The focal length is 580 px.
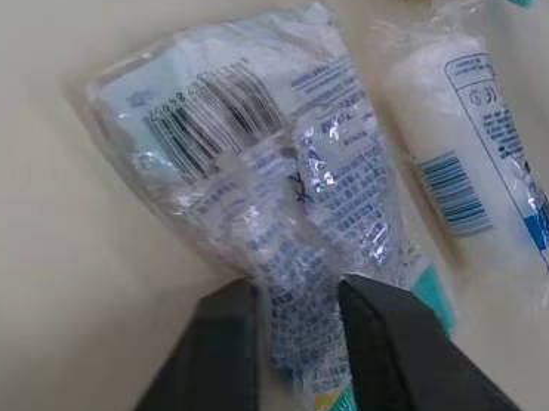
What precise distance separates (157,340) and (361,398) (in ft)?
0.103

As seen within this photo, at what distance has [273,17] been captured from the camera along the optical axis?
0.124m

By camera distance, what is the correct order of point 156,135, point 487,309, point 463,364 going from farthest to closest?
1. point 487,309
2. point 156,135
3. point 463,364

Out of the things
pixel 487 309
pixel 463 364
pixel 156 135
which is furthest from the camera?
pixel 487 309

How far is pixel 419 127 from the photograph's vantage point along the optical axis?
161mm

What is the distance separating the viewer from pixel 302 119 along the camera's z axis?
0.113 metres

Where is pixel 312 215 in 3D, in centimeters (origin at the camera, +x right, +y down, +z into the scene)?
(0.7, 0.2, 10.6)

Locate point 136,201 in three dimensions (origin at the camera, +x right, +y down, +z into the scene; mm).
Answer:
(-22, -1, 93)

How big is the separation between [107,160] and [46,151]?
0.011 metres

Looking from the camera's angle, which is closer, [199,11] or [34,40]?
[34,40]

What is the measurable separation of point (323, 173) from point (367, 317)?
3.5 centimetres

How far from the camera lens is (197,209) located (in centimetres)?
9.4

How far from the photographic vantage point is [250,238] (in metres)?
0.096

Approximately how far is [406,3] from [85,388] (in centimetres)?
17.5

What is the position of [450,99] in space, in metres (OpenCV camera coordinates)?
(0.046, -0.028, 0.156)

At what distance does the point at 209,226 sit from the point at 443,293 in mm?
83

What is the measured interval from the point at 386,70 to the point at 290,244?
0.090 metres

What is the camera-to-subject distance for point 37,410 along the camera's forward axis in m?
0.069

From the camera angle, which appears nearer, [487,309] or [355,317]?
[355,317]

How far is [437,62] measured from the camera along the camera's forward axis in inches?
6.13

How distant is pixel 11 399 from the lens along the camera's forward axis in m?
0.067

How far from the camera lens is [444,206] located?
6.57 inches

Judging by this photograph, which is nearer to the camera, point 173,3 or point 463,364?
point 463,364
